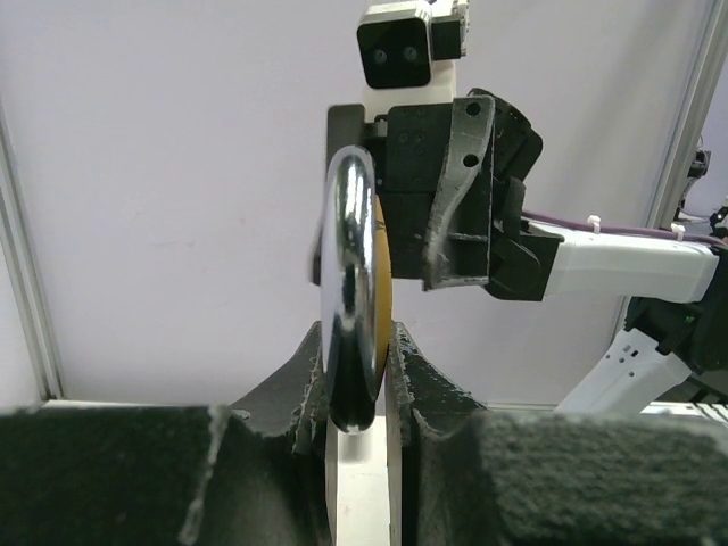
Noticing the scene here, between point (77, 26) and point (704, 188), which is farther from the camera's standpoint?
point (704, 188)

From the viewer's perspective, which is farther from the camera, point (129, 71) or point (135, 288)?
point (135, 288)

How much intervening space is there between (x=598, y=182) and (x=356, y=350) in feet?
2.35

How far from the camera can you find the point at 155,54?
2.030 feet

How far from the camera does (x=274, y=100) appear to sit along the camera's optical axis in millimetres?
643

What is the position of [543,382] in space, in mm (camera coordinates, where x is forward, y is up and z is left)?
(836, -198, -336)

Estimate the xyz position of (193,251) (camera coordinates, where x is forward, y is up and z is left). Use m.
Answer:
(0.731, 0.042, 0.280)

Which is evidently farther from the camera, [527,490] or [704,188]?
[704,188]

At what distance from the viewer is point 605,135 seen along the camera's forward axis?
2.156 ft

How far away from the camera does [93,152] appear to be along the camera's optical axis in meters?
0.67

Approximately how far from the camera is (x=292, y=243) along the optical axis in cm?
72.7

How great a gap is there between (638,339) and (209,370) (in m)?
0.68

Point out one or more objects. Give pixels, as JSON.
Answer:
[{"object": "mirror-bright chrome shackle", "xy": [350, 303]}]

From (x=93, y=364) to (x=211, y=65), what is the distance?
568 millimetres

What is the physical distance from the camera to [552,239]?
0.36m

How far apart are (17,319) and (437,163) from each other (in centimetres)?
80.2

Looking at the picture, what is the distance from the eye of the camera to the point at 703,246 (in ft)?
1.36

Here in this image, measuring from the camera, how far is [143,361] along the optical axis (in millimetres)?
808
